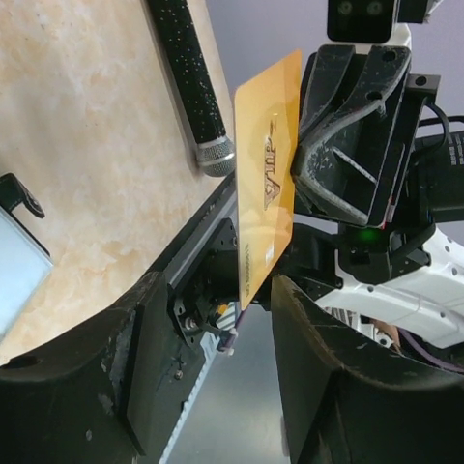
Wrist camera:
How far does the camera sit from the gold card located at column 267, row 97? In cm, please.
14.3

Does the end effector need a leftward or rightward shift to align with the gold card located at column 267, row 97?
right

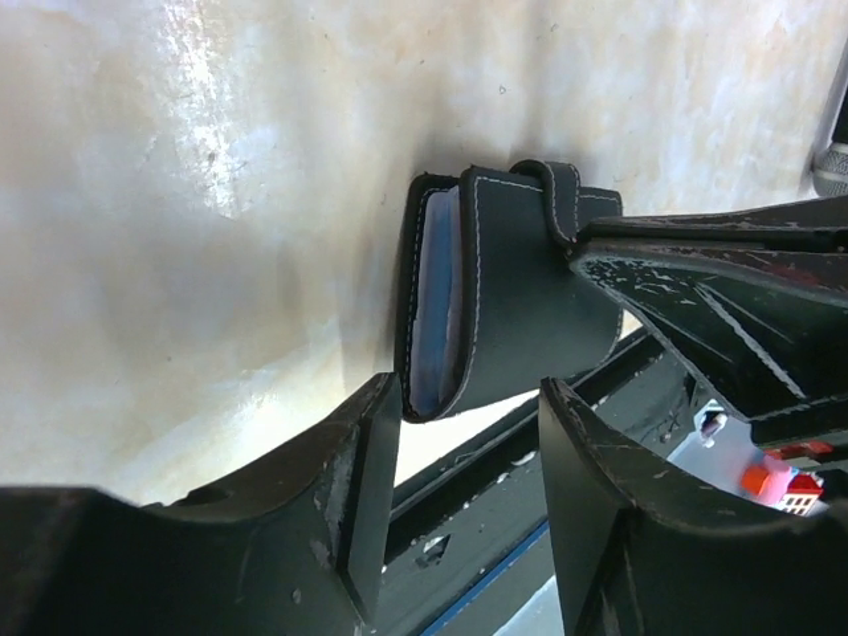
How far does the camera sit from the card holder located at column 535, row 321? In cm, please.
17.9

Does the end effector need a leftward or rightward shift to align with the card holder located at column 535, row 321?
right

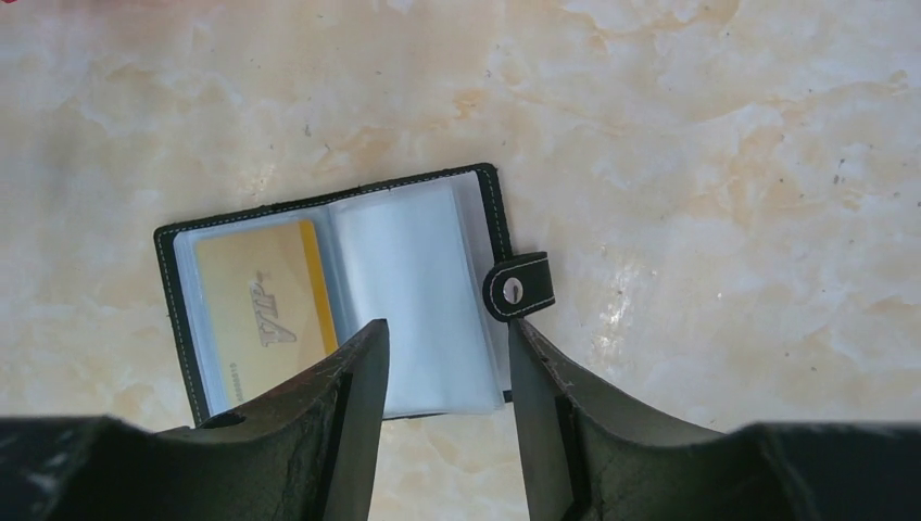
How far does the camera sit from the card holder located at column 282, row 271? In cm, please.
20.3

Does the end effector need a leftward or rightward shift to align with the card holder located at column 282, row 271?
left

